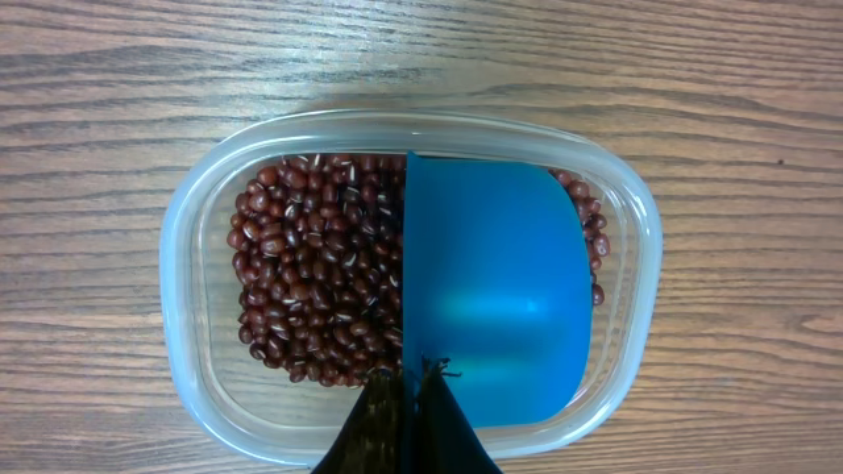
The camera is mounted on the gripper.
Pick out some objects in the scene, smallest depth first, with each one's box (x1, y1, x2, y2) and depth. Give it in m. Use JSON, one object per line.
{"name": "red bean", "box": [286, 169, 308, 190], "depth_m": 0.136}
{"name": "red bean", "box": [257, 166, 278, 187], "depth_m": 0.137}
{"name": "red bean", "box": [249, 188, 270, 212], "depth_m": 0.141}
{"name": "red bean", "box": [259, 237, 285, 255], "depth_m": 0.144}
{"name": "red bean", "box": [227, 229, 248, 250], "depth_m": 0.150}
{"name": "red bean", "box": [290, 283, 310, 302], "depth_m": 0.150}
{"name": "red bean", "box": [333, 325, 353, 346], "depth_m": 0.156}
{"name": "red bean", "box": [306, 361, 321, 382], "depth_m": 0.167}
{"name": "clear plastic container", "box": [159, 111, 663, 466], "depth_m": 0.223}

